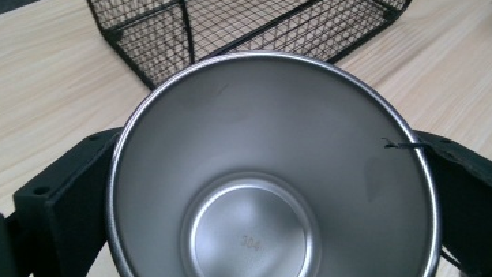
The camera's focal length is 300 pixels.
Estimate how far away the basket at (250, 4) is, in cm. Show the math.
Physical size ≈ 35.1 cm
Opposite edges: (98, 25), (387, 25)
Apparent size = 387 − 98 = 289 px
Distance from the camera = focal length × physical size ÷ apparent size = 300 × 35.1 ÷ 289 = 36.4 cm
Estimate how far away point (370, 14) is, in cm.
38.8
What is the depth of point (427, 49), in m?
0.355
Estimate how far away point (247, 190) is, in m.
0.118
